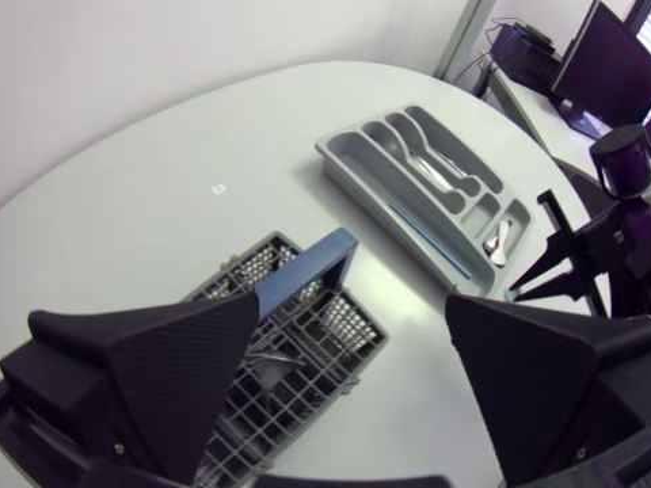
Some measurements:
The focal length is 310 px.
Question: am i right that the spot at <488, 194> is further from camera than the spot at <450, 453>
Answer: Yes

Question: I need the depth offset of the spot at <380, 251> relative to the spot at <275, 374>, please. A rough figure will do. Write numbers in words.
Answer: Twenty-two centimetres

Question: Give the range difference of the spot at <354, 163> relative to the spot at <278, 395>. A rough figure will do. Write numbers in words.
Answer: Thirty centimetres

